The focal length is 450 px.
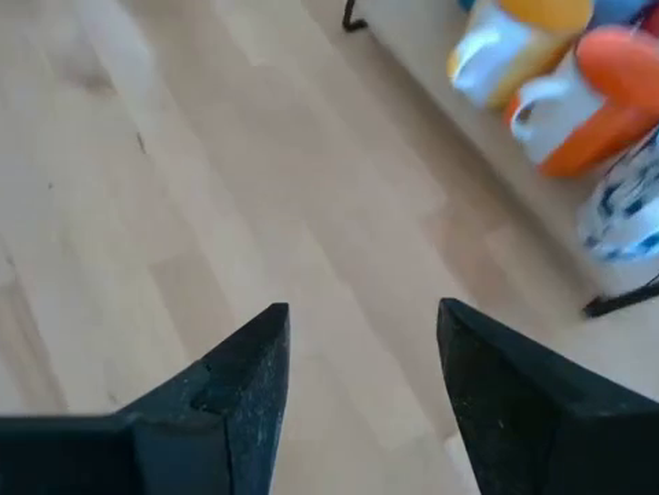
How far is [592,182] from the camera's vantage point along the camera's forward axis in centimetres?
41.1

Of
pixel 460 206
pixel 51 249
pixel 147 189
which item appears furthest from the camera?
pixel 460 206

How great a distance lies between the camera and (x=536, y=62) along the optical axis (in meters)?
0.36

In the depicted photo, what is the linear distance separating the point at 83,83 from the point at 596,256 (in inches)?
20.16

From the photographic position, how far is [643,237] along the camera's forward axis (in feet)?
1.06

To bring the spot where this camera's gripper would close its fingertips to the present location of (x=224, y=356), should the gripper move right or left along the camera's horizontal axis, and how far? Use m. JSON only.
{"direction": "left", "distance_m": 0.027}

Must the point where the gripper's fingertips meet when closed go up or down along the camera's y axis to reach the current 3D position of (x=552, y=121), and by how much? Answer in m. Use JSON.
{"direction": "up", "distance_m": 0.119}

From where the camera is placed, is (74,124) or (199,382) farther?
(74,124)

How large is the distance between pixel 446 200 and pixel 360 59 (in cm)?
19.3

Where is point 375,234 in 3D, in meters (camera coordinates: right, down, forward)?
(0.043, -0.012, 0.418)

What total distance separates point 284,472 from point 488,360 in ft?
0.97

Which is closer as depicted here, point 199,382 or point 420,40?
point 199,382

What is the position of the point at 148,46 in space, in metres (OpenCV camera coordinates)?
(-0.194, -0.216, 0.474)

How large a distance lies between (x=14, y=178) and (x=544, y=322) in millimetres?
496

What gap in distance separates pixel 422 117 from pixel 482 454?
442 mm

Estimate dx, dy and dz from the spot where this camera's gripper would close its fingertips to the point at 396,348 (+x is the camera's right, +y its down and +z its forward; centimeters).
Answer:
(4.7, 6.6, 26.8)

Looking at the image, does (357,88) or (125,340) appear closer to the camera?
(125,340)

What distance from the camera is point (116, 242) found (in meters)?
0.38

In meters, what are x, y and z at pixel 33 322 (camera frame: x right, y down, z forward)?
(-0.236, 0.060, 0.348)

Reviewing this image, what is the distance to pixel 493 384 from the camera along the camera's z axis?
0.08 m

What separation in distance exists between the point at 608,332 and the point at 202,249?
375 mm

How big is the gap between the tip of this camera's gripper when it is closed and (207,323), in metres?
0.28

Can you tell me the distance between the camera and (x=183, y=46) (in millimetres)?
480

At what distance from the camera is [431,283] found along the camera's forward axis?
40.5 cm

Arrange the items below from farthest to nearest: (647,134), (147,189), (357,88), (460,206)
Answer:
1. (357,88)
2. (460,206)
3. (147,189)
4. (647,134)

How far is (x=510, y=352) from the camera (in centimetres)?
7.8

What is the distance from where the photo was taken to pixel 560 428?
61 millimetres
